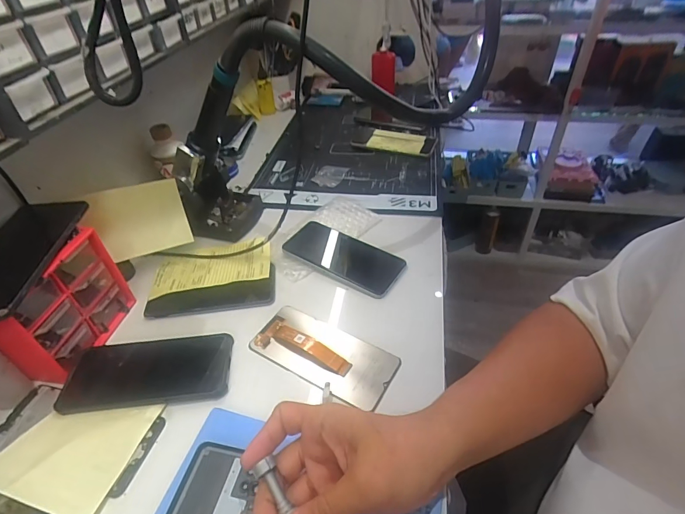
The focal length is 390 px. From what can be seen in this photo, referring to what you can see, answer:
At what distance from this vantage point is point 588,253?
5.101 ft

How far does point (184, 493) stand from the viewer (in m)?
0.319

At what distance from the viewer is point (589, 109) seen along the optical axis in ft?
4.235

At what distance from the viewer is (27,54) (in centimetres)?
32.8

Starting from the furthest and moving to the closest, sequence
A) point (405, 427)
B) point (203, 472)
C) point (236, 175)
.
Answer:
point (236, 175), point (203, 472), point (405, 427)

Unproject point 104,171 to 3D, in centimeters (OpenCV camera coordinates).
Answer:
(-37.6, -13.5, 61.5)

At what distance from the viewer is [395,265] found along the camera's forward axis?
0.517 m

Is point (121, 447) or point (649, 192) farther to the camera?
point (649, 192)

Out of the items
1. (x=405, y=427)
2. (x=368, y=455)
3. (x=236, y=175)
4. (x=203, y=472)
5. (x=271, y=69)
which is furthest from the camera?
(x=271, y=69)

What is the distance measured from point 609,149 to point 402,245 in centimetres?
208.4

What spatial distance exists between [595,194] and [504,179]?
0.345 m

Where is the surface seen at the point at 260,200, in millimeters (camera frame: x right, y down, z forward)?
(-137, -95, 648)

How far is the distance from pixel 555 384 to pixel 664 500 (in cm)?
10.4

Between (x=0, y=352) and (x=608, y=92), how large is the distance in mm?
1639

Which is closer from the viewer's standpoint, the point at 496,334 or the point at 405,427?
the point at 405,427

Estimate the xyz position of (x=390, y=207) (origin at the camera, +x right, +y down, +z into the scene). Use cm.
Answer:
(7.8, -8.0, 62.6)

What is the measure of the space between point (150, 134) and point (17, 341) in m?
0.382

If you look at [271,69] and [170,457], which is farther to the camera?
[271,69]

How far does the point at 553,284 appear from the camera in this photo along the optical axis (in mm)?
1468

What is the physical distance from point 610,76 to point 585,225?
539mm

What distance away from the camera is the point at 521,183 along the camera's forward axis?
1.400 m

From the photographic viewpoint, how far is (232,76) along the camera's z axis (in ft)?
1.511

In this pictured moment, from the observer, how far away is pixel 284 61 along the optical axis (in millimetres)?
922
